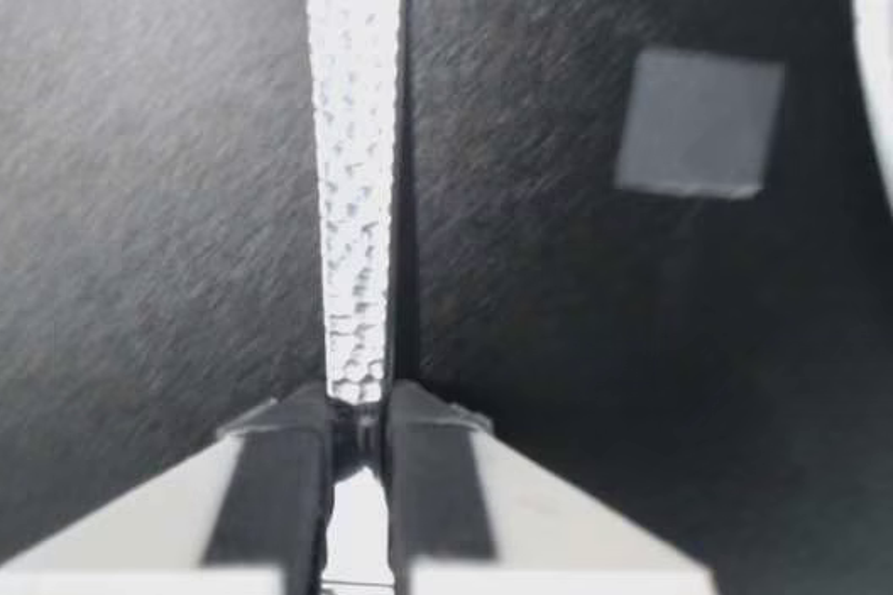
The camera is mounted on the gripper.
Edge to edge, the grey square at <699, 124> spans 0.017 m.
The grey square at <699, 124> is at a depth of 0.128 m.
